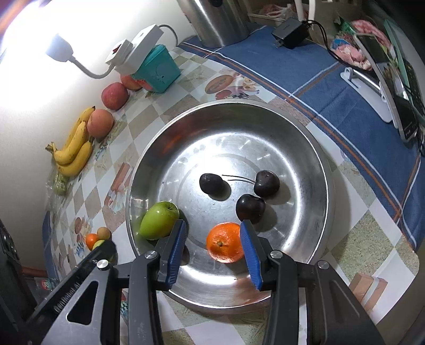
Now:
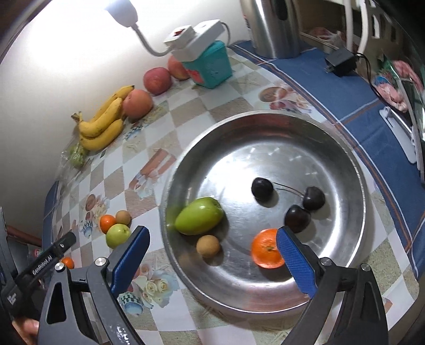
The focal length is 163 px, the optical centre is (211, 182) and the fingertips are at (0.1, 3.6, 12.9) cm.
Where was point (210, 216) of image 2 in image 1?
[165, 219]
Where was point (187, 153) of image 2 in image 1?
[140, 163]
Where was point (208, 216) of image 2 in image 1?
[164, 219]
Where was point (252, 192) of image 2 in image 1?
[201, 189]
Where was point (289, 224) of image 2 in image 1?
[242, 215]
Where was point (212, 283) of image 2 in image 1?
[182, 282]
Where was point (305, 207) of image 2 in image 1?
[258, 194]
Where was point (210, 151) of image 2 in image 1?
[162, 155]
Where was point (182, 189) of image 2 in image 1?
[142, 197]
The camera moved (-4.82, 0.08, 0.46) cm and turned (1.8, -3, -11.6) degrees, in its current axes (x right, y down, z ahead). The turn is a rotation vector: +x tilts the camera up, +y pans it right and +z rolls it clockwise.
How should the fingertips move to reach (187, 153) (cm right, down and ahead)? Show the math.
In image 1: (140, 163)
Lens distortion: too large to triangulate
Depth by eye ≈ 20.7 cm
Right of the camera = (x - centre x) * depth / focal length = (187 - 211) * 20.7 / 163 = -3.0 cm
Down from the camera = (y - centre y) * depth / focal length = (153 - 182) * 20.7 / 163 = -3.7 cm
Offset = (right, down, depth) - fingertips = (-3.0, -3.7, 20.7) - (0.1, 3.6, 12.9) = (-3.1, -7.3, 7.8) cm
Would the fingertips close on that exact spot? no
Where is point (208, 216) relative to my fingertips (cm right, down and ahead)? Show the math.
In image 1: (164, 219)
Lens distortion: too large to triangulate
Depth by eye ≈ 16.8 cm
Right of the camera = (x - centre x) * depth / focal length = (208 - 211) * 16.8 / 163 = -0.3 cm
Down from the camera = (y - centre y) * depth / focal length = (216 - 182) * 16.8 / 163 = 3.5 cm
Offset = (right, down, depth) - fingertips = (-0.3, 3.5, 16.8) - (0.1, 3.6, 12.9) = (-0.4, -0.1, 3.9) cm
Would the fingertips close on that exact spot? no
